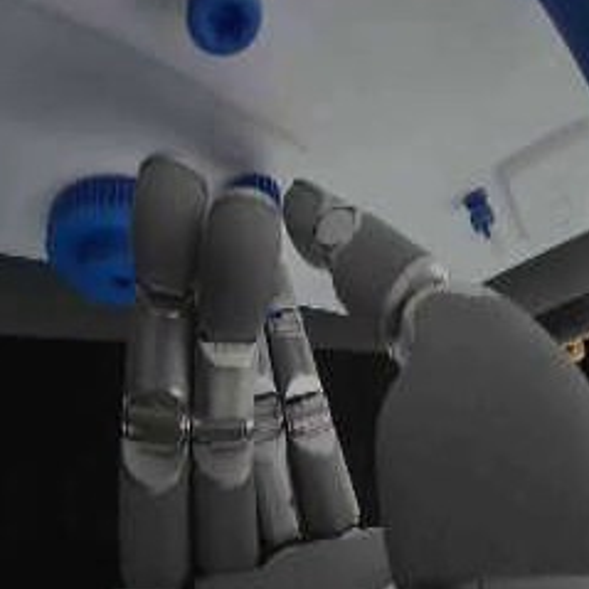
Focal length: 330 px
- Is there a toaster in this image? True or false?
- false
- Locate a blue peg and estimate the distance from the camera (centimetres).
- (225, 1), 4.9 cm
